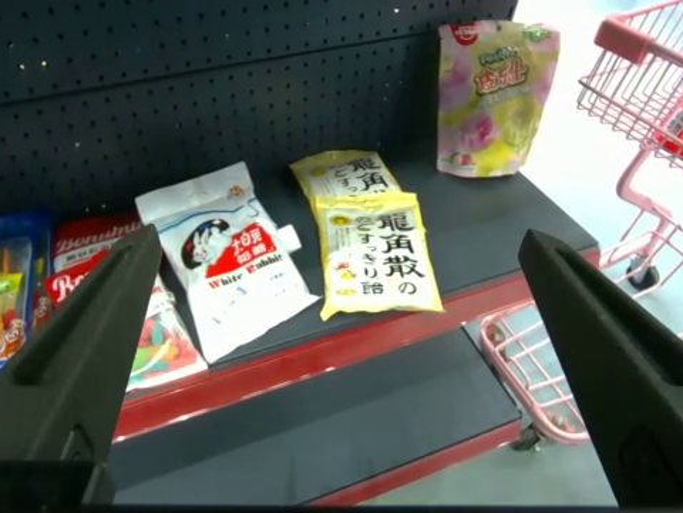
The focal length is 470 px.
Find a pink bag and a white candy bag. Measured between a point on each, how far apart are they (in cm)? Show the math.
Pink bag: at (495, 93), depth ≈ 62.4 cm
White candy bag: at (226, 257), depth ≈ 51.7 cm
Gap in the image plane ≈ 40.8 cm
Depth gap = 62.4 - 51.7 = 10.7 cm
Straight-line distance = sqrt(gap in the image plane^2 + depth gap^2) = sqrt(40.8^2 + 10.7^2) = 42.2 cm
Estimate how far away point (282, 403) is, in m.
0.86
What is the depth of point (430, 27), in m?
0.62
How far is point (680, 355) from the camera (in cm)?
8.2
